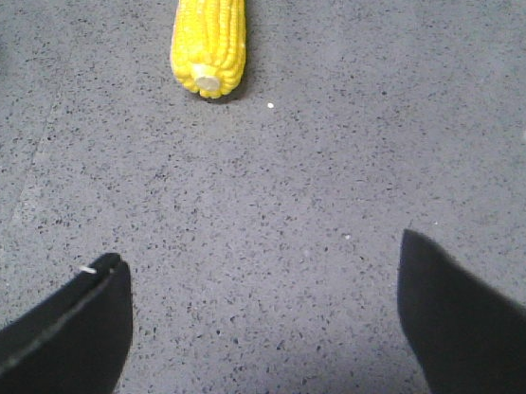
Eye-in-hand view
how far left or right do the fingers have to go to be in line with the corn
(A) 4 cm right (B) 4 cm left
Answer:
B
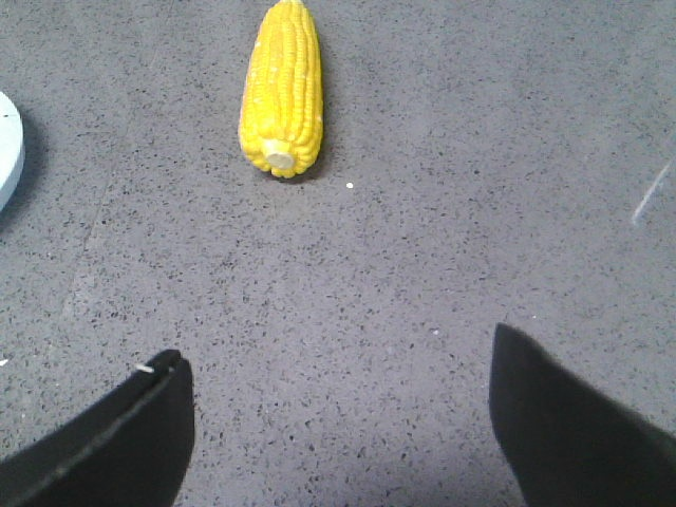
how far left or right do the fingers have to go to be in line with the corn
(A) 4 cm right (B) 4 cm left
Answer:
B
